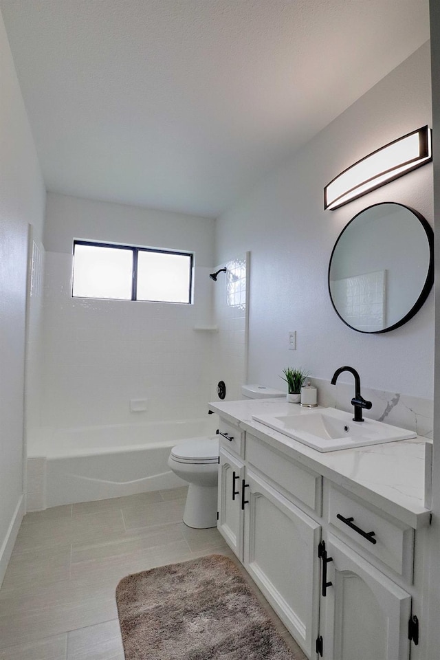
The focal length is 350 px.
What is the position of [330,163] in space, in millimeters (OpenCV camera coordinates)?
(640, -966, 2029)

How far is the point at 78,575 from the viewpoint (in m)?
1.78

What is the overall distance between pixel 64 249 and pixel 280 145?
2119 mm

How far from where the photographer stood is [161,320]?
3.62 m

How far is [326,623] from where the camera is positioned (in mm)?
1127

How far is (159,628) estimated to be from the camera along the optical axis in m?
1.43

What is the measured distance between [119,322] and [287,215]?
6.27 feet

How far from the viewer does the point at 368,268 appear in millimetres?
1728

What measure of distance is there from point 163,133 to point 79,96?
0.51 meters

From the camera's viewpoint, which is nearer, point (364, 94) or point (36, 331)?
point (364, 94)

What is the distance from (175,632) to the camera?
1416 millimetres

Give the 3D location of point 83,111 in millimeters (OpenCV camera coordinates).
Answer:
(-778, -1248, 1995)

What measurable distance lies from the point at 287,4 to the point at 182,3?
40 cm

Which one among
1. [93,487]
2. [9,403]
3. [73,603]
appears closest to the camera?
[73,603]

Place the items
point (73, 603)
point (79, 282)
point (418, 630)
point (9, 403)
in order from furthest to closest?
point (79, 282) → point (9, 403) → point (73, 603) → point (418, 630)

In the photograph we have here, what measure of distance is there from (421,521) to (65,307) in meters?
3.17

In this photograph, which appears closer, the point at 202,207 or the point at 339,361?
the point at 339,361

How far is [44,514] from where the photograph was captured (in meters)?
2.41

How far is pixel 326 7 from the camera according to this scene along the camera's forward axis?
1.34m

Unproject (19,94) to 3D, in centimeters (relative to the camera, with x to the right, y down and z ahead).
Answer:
(-105, -123, 184)

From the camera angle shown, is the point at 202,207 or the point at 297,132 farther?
the point at 202,207

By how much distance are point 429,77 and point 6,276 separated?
6.83ft

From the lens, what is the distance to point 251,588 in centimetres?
166
